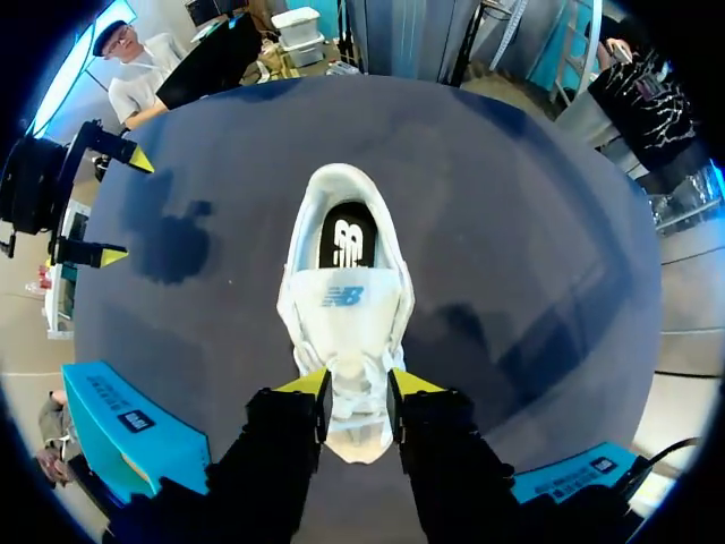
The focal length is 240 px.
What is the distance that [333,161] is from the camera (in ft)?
0.97

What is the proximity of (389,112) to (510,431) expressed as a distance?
19.59 inches

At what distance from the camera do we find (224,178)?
306 millimetres

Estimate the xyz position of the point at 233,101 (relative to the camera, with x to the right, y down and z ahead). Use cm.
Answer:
(-25.7, -35.7, 33.7)

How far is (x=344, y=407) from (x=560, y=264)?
336 millimetres

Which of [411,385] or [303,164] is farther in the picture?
[303,164]

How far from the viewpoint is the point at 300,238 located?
19.8 centimetres

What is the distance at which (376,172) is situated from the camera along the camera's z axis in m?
0.29

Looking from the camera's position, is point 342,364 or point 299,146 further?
point 299,146

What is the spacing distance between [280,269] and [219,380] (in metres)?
0.18

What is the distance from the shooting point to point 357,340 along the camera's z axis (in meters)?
0.15

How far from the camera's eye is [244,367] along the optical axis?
0.26 metres

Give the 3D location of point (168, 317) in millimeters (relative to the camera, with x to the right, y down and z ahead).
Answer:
(-298, 63, 279)

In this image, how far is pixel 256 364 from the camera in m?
0.26

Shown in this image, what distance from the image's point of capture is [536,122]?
0.966 feet

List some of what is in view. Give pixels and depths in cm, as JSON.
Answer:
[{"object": "insole", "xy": [346, 238], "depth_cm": 23.4}, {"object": "tongue", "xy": [343, 296], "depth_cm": 15.8}]

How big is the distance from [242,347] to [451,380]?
0.26 m

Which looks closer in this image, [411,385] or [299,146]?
[411,385]
